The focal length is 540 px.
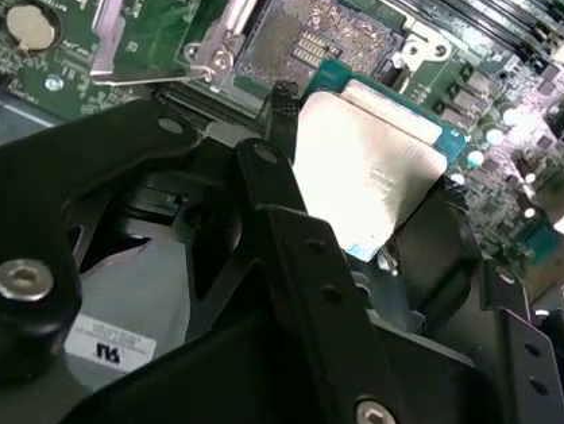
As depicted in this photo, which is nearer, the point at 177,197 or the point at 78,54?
the point at 177,197

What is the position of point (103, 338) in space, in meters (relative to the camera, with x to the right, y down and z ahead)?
(-0.063, 0.045, 0.195)

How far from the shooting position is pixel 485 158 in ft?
0.857

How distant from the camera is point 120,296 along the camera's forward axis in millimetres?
212

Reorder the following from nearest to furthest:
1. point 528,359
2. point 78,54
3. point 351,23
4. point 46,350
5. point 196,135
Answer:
point 46,350, point 528,359, point 196,135, point 351,23, point 78,54

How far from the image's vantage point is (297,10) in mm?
222

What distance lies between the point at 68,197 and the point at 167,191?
1.04 inches

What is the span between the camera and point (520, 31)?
221 millimetres

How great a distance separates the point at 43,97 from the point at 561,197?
255 millimetres

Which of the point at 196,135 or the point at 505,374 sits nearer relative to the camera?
the point at 505,374

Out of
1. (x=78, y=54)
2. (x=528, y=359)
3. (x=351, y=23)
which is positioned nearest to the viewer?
(x=528, y=359)

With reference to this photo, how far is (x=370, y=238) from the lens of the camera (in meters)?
0.160

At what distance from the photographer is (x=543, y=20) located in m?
0.216

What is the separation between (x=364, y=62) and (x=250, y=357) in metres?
0.188

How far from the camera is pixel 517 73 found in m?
0.234

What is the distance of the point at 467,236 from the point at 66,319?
96 millimetres

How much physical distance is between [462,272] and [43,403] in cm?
9.1

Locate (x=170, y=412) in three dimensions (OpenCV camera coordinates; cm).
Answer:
(-1.2, 2.2, 6.1)

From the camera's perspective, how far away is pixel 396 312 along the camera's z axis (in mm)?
282

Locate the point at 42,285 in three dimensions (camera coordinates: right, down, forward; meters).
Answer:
(-0.028, 0.009, 0.064)

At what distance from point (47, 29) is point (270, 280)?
0.203 metres

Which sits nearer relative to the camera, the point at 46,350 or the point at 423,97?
the point at 46,350

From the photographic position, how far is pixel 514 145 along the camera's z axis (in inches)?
10.05
